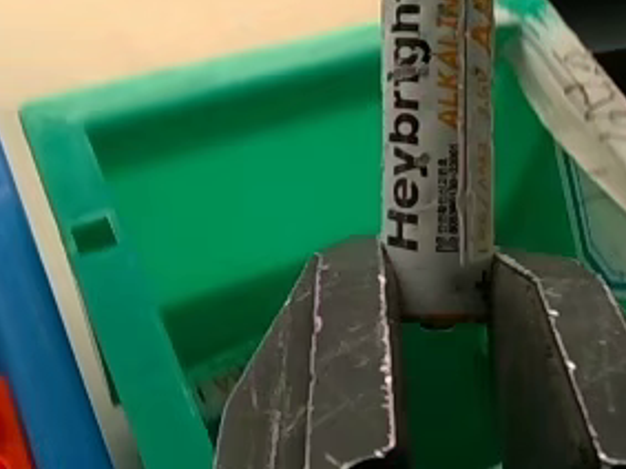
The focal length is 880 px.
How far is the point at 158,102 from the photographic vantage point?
0.595 ft

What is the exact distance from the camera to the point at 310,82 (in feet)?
0.639

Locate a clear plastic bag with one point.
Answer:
(596, 164)

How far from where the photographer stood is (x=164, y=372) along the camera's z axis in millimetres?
151

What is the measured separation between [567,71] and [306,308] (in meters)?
0.146

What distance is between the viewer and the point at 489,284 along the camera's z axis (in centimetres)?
10.2

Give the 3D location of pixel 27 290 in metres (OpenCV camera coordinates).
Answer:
(-0.055, 0.011, 0.174)

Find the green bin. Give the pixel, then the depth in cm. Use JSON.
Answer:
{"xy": [233, 195], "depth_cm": 20.0}

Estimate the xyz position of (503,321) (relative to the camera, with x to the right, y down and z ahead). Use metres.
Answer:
(0.021, 0.009, 0.094)

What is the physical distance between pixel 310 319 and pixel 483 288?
29 millimetres

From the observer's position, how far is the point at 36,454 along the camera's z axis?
156 mm

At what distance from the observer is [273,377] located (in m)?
0.073

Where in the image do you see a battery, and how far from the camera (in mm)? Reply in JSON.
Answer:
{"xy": [434, 120], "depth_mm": 103}

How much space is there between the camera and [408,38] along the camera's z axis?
0.103 m

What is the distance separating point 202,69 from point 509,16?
80 mm

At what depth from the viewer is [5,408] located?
20.1cm
